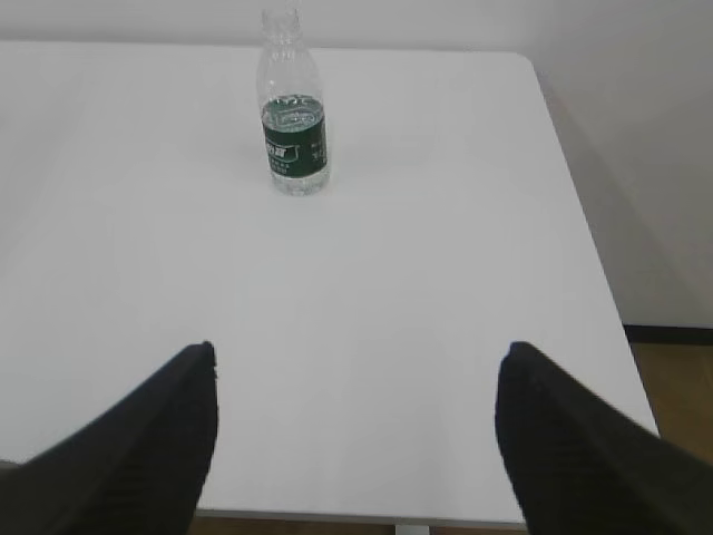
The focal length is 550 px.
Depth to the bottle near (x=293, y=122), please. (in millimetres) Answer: 478
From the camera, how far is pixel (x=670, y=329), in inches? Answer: 47.3
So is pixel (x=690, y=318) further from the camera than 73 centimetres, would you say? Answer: Yep
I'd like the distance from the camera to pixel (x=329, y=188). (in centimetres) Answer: 55.3
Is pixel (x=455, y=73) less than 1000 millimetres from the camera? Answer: Yep
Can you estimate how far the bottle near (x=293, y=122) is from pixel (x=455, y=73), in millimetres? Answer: 306
